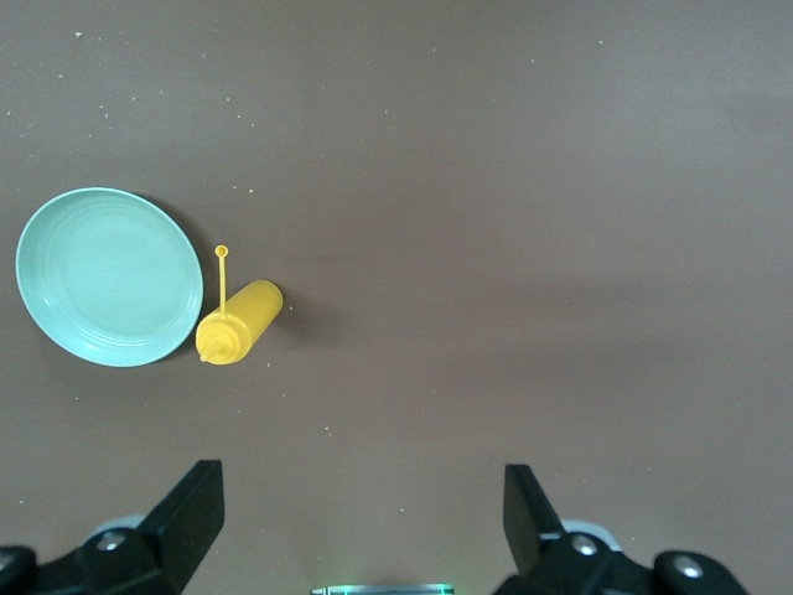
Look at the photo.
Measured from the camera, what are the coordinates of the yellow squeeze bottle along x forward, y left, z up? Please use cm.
(40.3, 14.3, -2.7)
